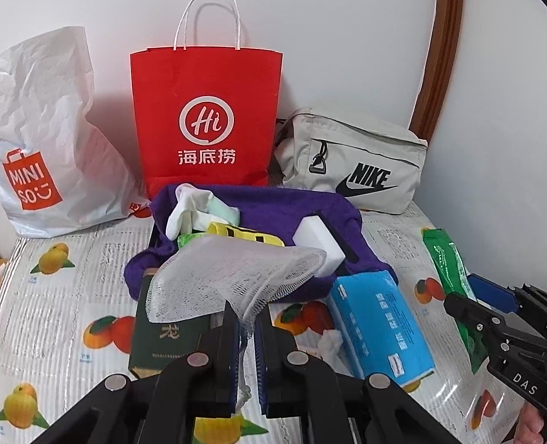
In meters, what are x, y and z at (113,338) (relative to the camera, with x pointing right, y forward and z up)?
(-0.190, 0.252, -0.140)

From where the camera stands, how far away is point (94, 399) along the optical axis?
4.6 centimetres

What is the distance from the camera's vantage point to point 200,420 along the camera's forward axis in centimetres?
20.7

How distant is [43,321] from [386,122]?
0.74m

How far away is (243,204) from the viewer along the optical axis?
47.6cm

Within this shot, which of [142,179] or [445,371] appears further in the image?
[142,179]

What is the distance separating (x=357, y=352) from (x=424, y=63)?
2.463 feet

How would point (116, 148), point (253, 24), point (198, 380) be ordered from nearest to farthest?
point (198, 380) < point (253, 24) < point (116, 148)

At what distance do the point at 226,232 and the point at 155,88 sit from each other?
24.1cm

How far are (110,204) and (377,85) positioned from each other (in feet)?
2.15

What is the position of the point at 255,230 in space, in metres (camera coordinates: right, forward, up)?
(-0.027, 0.396, -0.013)

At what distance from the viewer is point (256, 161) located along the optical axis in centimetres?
45.7

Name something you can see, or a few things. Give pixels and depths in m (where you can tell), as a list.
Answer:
- small yellow bag [244, 235]
- white sock [184, 208]: 0.345 m
- white mesh pouch [231, 277]
- table [47, 315]: 0.243 m
- dark green tin [167, 328]
- purple cloth-lined tray [284, 208]: 0.491 m

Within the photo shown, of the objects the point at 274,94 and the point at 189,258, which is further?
the point at 274,94

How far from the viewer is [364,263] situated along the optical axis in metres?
0.40

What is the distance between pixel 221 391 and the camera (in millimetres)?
64

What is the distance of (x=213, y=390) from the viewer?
64 millimetres

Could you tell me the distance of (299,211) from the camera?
1.619ft
